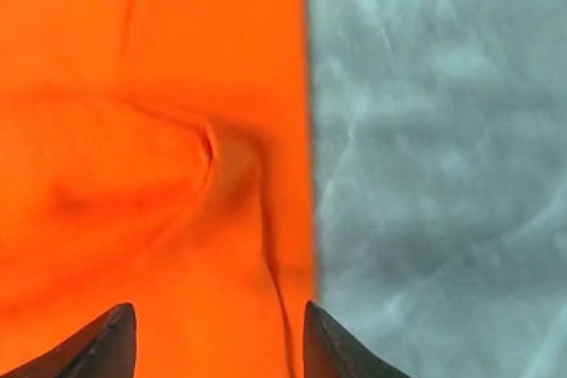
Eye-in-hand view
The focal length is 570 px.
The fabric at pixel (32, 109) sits 11.4 centimeters from the gripper's fingertips.
